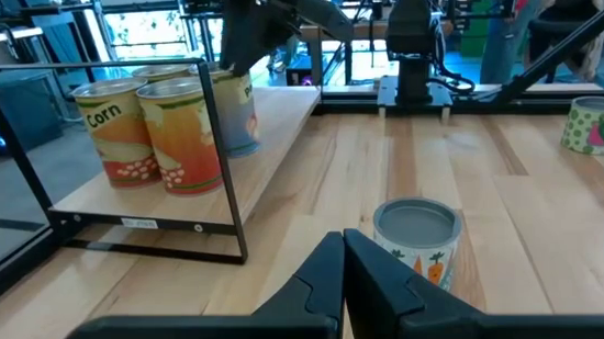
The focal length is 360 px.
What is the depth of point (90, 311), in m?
0.287
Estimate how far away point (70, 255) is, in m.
0.351
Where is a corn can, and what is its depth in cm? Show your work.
Location: (114, 131)
Edge pixels: (108, 80), (123, 186)
Size in pixels = sqrt((123 - 108)^2 + (186 - 80)^2) = 107 px
Real size: about 10.6 cm
Distance from the camera = focal length * real size / size in pixels = 360 * 10.6 / 107 = 35.7 cm
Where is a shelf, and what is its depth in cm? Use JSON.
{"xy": [271, 147], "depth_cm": 43.8}
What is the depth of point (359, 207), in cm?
39.1
